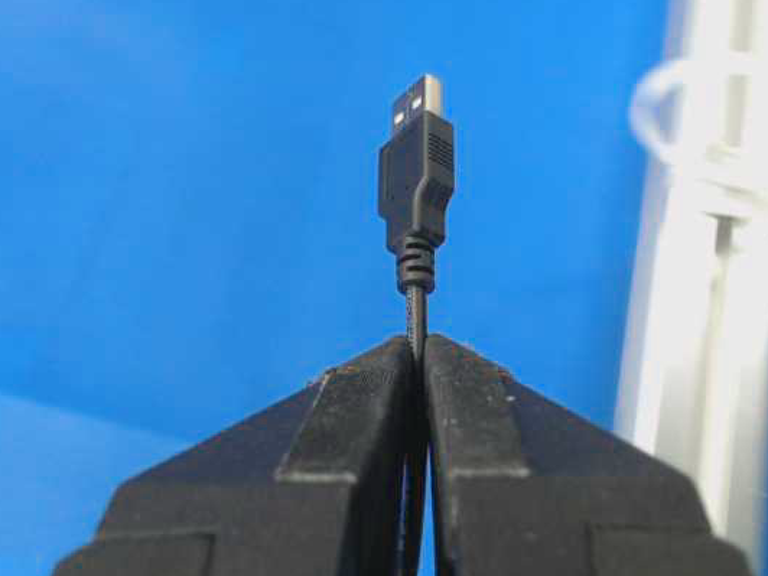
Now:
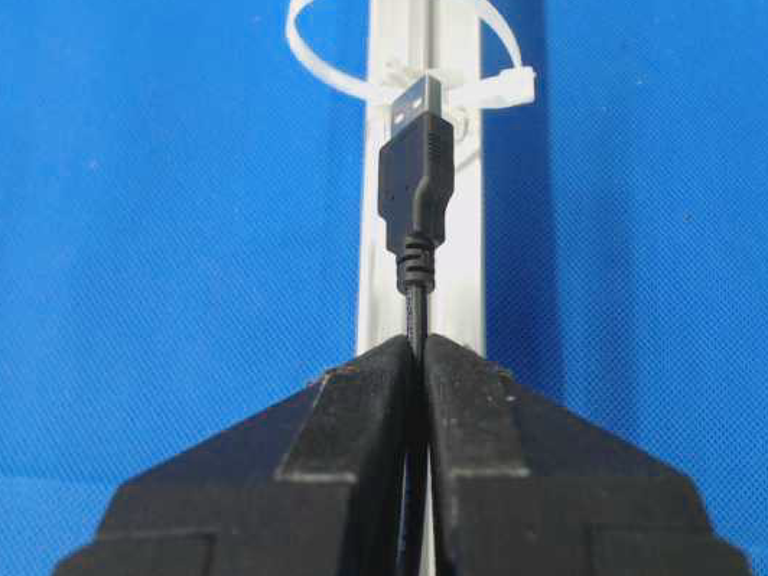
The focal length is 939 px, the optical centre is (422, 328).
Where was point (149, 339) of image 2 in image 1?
hidden
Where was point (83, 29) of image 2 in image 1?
[390, 40]
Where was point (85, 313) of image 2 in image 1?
[375, 312]
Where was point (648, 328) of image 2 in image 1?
out of view
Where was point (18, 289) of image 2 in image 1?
[313, 279]
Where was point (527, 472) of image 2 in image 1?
on the gripper
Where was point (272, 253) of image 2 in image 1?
[557, 282]
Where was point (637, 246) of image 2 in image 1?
out of view
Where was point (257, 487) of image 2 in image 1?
on the gripper
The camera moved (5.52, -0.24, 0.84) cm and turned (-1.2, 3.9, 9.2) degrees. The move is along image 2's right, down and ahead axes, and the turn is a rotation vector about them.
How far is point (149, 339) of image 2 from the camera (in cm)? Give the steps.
Match in image 1: hidden, so can't triangulate
Estimated depth ≈ 23.4 cm
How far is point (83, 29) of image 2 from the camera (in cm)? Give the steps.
Match in image 1: (390, 40)
Lens distortion: small
Corrected for the turn = (390, 40) rotated by (1.2, -3.9, -9.2) degrees = (278, 31)
Disparity in x = 278 − 83 = 195 px
Pixels from centre = 278 − 422 = -144 px
Depth = (focal length × move right − pixels from centre × move ahead) / disparity = (939 × 5.52 − (-144) × 0.84) / 195 = (5183.28 − (-120.96)) / 195 = 5304.24 / 195 = 27.2 cm
